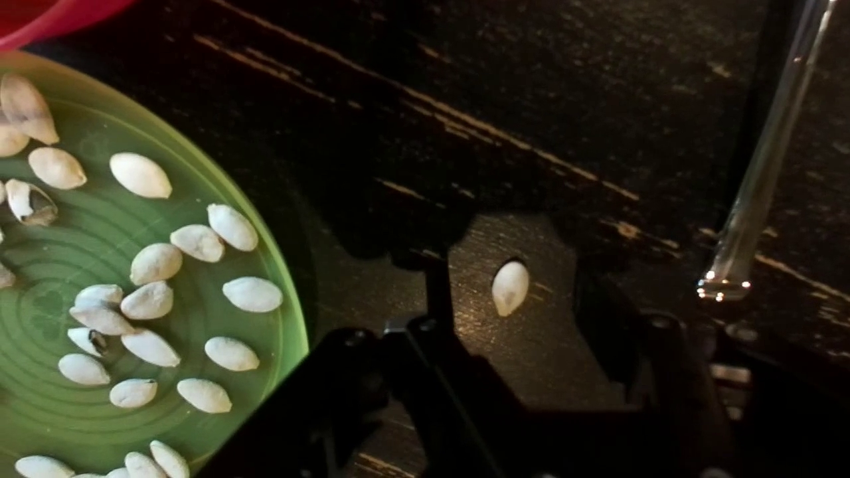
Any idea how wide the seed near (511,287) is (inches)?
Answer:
0.5
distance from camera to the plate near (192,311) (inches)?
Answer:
6.8
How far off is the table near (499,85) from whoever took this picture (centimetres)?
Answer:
15.0
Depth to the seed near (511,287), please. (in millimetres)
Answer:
172
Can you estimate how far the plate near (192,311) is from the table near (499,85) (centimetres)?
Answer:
13.1
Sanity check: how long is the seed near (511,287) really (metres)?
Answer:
0.022
